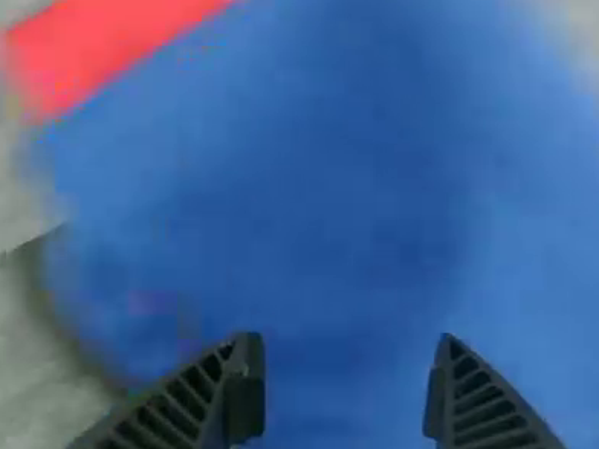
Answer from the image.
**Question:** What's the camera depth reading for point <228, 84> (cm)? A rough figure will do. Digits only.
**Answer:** 16

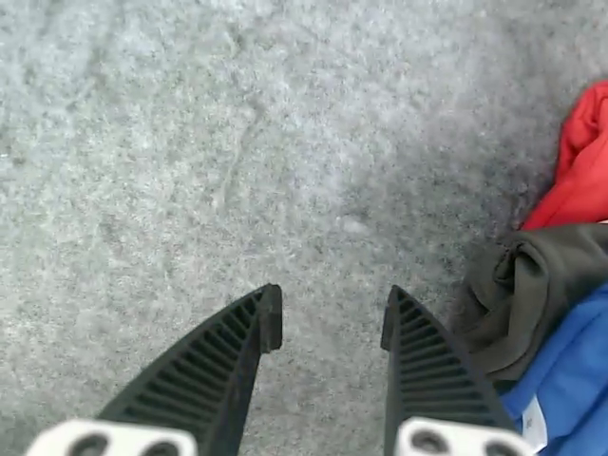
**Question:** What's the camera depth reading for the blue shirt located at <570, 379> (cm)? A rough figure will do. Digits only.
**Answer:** 14

